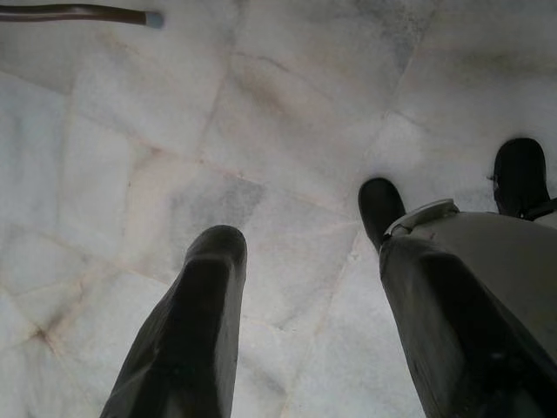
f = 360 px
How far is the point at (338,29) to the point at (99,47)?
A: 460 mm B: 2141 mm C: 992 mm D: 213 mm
A
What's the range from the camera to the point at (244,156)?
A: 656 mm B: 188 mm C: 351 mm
A
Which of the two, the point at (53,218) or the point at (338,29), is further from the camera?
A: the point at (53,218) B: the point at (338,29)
A
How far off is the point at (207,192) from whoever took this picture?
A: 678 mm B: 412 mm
A
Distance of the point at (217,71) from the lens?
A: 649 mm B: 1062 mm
A
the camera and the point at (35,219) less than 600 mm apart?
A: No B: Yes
A
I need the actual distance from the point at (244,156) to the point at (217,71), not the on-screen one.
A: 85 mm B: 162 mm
B
